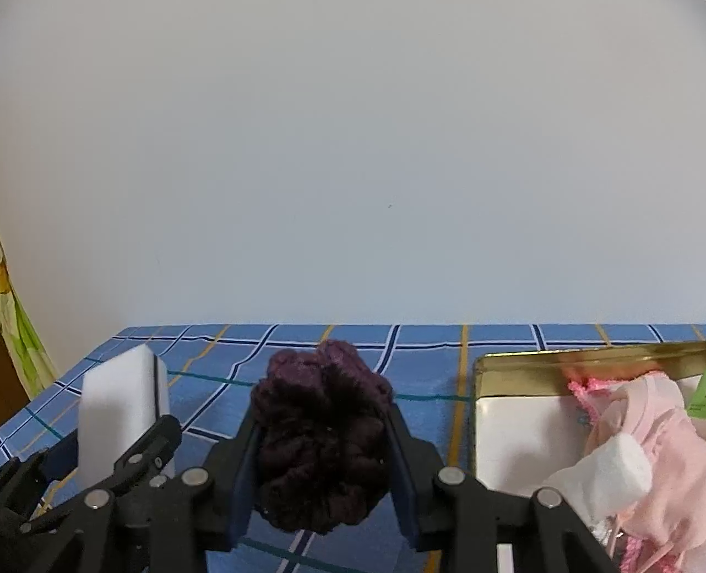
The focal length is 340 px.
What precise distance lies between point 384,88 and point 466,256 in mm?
188

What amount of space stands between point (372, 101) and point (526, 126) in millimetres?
150

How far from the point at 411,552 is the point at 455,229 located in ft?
0.931

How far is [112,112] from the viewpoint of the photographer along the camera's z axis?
385 millimetres

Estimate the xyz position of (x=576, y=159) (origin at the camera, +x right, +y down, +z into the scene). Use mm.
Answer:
(218, -129, 258)

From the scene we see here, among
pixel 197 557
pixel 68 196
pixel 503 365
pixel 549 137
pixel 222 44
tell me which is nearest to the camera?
pixel 197 557

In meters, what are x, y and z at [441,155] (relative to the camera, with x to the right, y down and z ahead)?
(0.087, -0.128, 0.303)

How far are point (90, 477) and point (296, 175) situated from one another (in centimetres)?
33.5

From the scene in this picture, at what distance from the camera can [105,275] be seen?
20.82 inches

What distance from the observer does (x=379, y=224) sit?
1.153 ft

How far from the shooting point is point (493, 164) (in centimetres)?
29.1

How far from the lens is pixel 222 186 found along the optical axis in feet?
1.265

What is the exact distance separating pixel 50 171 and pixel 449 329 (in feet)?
2.686

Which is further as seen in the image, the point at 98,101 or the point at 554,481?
the point at 98,101

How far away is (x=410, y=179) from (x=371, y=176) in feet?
0.131

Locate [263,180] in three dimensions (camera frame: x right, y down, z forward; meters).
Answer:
(-0.100, -0.124, 0.369)

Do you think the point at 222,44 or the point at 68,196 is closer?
the point at 222,44

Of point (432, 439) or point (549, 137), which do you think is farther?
point (549, 137)

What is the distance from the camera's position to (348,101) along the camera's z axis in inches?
12.08

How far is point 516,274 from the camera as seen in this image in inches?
12.77

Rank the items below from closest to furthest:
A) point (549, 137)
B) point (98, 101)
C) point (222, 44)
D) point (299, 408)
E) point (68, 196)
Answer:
point (299, 408), point (549, 137), point (222, 44), point (98, 101), point (68, 196)

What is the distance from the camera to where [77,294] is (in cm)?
59.4

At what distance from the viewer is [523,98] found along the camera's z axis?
0.831 ft
